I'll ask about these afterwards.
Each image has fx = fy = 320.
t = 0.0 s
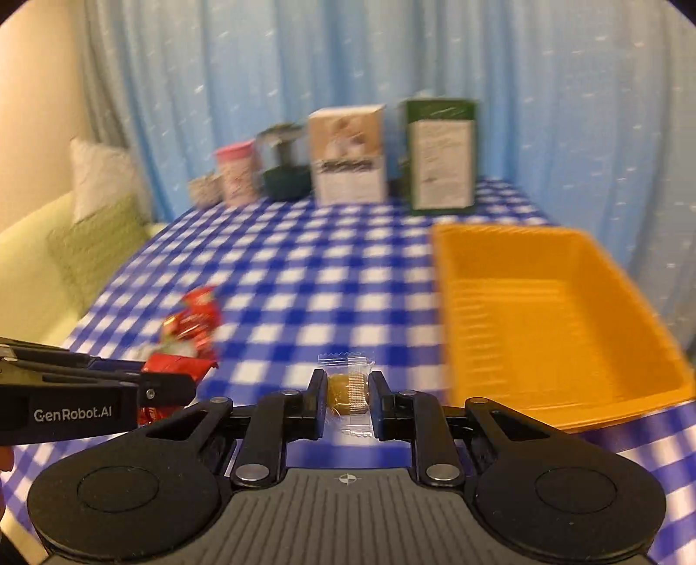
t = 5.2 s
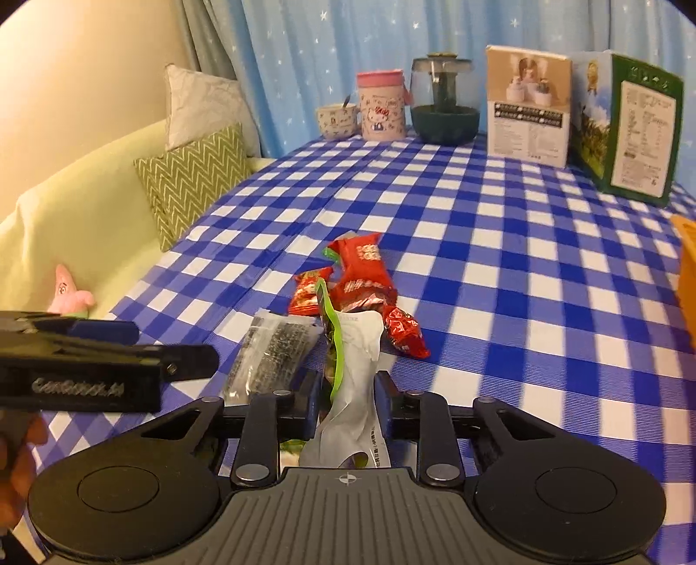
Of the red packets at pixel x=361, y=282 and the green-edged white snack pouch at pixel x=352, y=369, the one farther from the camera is the red packets.
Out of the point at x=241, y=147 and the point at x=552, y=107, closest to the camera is the point at x=552, y=107.
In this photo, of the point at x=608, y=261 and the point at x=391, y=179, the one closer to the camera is the point at x=608, y=261.
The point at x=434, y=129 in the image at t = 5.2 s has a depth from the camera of 48.3 cm.
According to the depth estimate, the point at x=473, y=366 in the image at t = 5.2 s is 18.8 cm from the camera.
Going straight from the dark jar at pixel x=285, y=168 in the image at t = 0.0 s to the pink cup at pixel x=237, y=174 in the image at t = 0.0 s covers 11.0 cm.
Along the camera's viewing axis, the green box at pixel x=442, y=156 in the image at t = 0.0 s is 46.9 cm out.
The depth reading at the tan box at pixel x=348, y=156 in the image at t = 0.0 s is 56.2 cm.
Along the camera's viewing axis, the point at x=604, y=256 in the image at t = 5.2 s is 23.6 cm out.
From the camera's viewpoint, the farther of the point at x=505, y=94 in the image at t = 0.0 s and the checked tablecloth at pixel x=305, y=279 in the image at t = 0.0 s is the point at x=505, y=94 in the image at t = 0.0 s.
